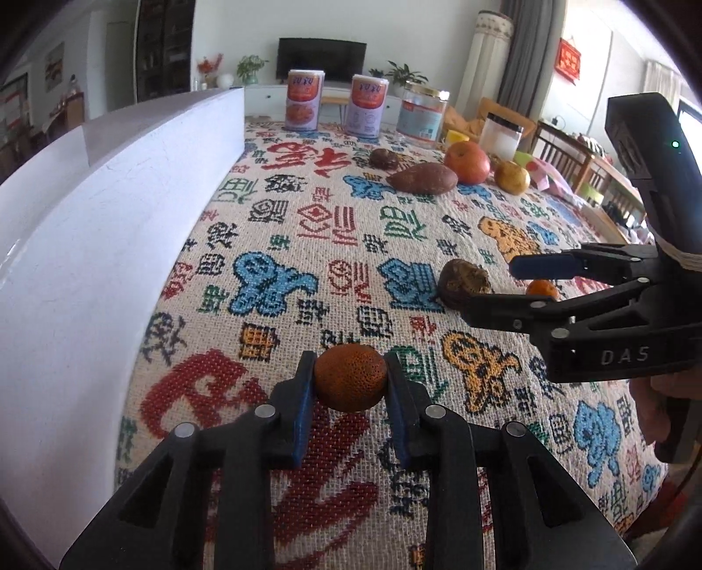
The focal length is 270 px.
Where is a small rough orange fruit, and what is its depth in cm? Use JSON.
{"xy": [349, 382], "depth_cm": 10.0}
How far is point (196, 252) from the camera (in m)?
0.18
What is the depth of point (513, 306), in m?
0.11
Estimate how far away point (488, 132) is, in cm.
44.1
